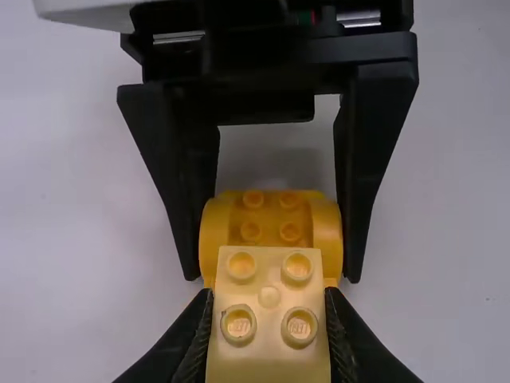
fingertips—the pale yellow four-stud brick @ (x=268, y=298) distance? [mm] 6 millimeters.
